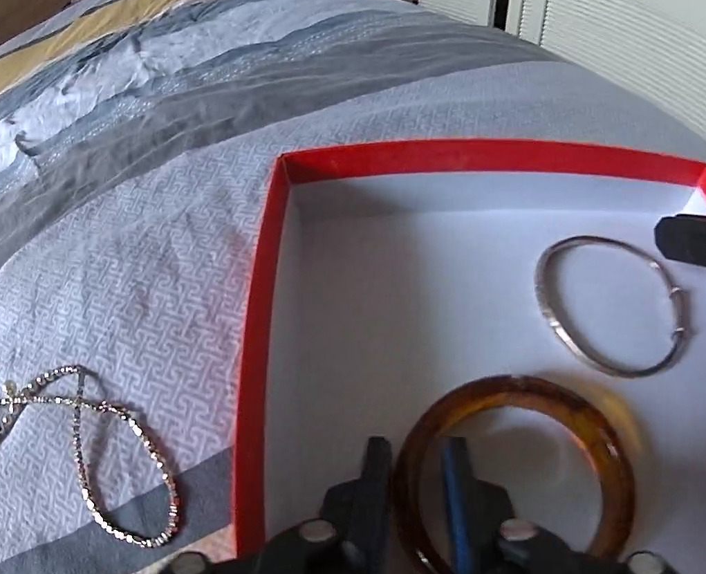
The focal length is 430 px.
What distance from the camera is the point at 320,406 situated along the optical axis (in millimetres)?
132

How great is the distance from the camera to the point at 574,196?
17.4 cm

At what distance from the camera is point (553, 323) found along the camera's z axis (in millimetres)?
144

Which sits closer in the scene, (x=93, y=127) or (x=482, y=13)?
(x=93, y=127)

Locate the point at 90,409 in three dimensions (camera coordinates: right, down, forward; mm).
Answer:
(-106, 44, 140)

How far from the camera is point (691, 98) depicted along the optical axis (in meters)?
0.659

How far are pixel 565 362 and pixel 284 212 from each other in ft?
0.385

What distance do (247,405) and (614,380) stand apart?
124 millimetres

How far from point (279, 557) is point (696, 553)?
13.3cm

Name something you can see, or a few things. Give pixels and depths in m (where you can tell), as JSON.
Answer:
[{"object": "amber bangle", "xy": [602, 447]}, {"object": "thin silver bangle", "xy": [567, 337]}, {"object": "red box", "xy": [259, 315], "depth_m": 0.124}, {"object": "silver chain necklace", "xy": [98, 460]}]

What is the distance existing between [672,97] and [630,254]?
0.921 metres

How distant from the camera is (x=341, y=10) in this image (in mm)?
495

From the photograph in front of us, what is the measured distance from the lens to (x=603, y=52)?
829 millimetres

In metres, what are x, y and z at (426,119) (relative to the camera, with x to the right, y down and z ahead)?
(0.041, -0.103, 0.242)

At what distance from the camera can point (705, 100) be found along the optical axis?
2.059ft

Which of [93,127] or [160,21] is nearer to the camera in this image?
[93,127]

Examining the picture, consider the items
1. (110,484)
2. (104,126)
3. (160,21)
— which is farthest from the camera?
(160,21)

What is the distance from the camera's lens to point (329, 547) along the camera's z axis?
6.7 centimetres
